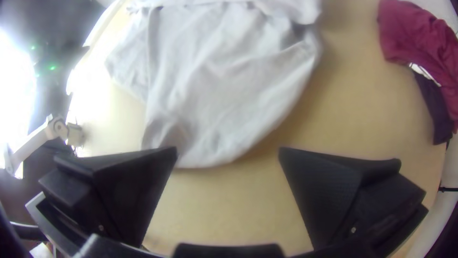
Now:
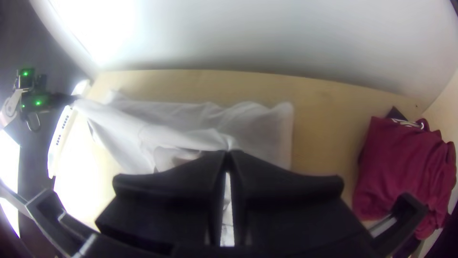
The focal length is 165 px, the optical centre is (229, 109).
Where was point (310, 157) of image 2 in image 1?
[337, 7]
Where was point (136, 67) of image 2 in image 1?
out of view
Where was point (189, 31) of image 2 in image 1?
out of view
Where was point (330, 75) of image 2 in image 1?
out of view
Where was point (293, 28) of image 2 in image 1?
out of view
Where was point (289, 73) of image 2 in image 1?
out of view
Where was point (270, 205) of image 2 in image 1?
on the gripper
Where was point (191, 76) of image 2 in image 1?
out of view
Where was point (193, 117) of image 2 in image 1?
out of view
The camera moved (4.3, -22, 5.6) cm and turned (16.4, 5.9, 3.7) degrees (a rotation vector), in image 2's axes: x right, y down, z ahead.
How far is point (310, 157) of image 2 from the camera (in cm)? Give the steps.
In image 1: (337, 7)
Lens distortion: too large to triangulate
Depth: about 24.1 cm
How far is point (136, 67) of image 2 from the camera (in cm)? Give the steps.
In image 1: out of view, so can't triangulate
Depth: about 68.1 cm
